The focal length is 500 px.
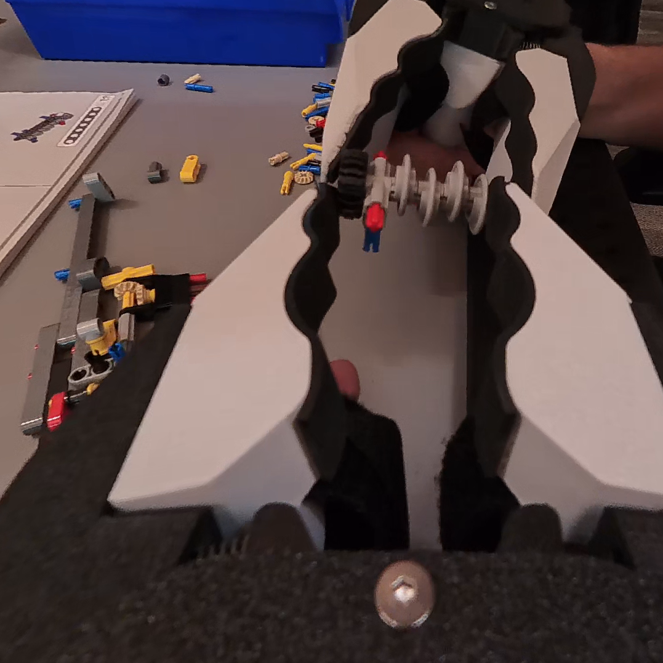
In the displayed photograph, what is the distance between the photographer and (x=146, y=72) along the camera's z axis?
0.453 meters

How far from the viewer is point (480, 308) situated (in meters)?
0.228

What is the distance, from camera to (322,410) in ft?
0.257

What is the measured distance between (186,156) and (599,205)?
28.0cm

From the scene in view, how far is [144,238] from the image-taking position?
0.993 ft

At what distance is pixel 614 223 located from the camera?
251 mm

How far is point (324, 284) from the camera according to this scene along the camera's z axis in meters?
0.114

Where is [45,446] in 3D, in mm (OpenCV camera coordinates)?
(-38, 14, 80)

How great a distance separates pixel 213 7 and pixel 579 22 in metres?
0.819

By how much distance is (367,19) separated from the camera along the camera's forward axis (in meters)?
0.172

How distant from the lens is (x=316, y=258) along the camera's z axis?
10.7 centimetres

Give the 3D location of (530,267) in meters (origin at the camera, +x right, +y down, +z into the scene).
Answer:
(0.041, -0.014, 0.095)

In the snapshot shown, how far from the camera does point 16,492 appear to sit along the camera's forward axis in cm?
7.4

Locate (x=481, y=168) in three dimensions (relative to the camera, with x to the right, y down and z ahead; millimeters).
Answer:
(73, -81, 222)
